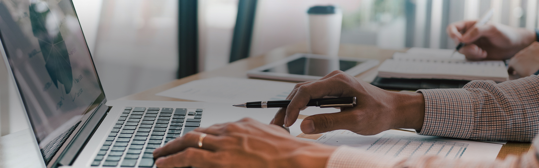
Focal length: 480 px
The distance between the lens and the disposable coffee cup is 102.3 cm.
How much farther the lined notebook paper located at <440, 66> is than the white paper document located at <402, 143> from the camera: 30.1 cm.
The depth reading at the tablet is 88.6 cm.
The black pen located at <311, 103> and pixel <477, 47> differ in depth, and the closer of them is the black pen located at <311, 103>.
